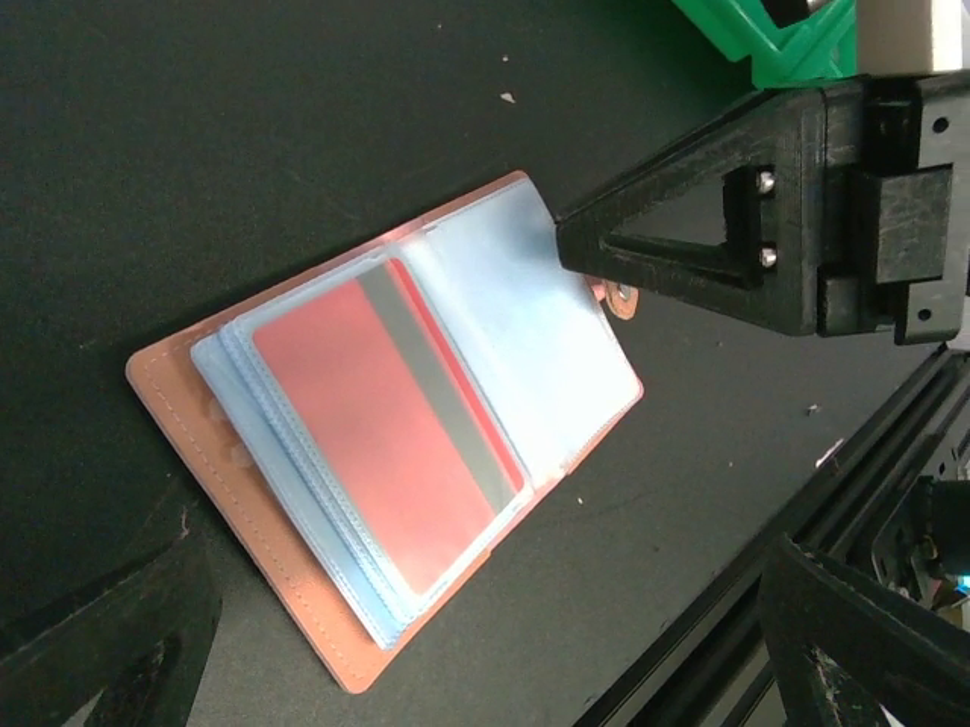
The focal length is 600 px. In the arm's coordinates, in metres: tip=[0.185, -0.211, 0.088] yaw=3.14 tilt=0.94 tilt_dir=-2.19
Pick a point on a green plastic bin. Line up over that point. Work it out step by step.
Green plastic bin: at (813, 49)
Where the gripper would land: (318, 557)
Error right in the image ≈ 0.243 m
Error up in the image ≈ 0.264 m
Image right, in the arm's axes = (cos(yaw), sin(yaw)) = (cos(3.14), sin(3.14)) = (-1.000, 0.002)
Image up, in the arm's axes = (-sin(yaw), cos(yaw)) = (-0.002, -1.000)
Move = error right × image right + error up × image up = 0.243 × (-1.000, 0.002) + 0.264 × (-0.002, -1.000) = (-0.244, -0.264) m
Target = tip + move = (0.185, -0.211) + (-0.244, -0.264) = (-0.059, -0.475) m
Length of the move = √((-0.244)² + (-0.264)²) = 0.359 m
Lined up before the move (within 0.02 m)? 0.359 ≥ 0.02, so no
